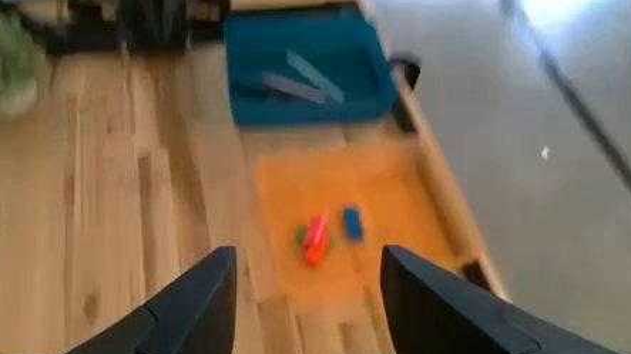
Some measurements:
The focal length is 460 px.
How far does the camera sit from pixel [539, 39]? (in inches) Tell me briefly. About 93.3 in from the camera.
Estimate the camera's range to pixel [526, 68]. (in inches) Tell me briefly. Around 87.6 in.
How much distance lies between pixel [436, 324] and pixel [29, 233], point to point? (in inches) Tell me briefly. Looks like 24.5 in.
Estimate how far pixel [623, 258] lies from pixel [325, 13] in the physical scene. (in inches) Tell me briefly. Roughly 58.4 in in a straight line.
